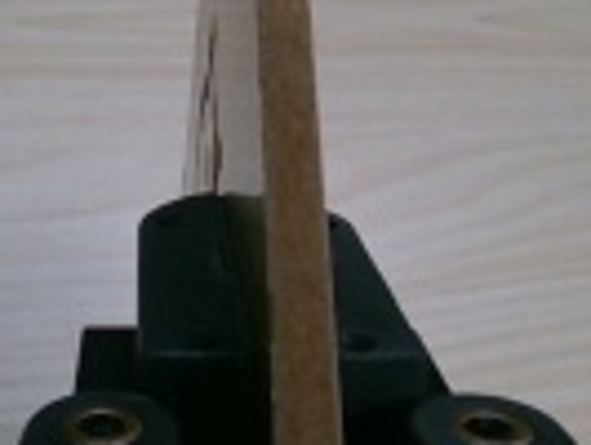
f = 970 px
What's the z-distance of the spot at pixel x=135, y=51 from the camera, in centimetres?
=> 30.4 centimetres
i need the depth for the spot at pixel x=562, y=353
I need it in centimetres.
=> 31.1 centimetres
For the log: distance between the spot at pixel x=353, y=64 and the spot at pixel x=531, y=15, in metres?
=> 0.095 metres
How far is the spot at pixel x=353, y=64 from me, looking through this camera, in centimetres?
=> 34.0 centimetres
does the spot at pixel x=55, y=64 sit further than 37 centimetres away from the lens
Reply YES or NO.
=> NO
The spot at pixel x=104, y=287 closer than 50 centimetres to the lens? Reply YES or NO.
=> YES
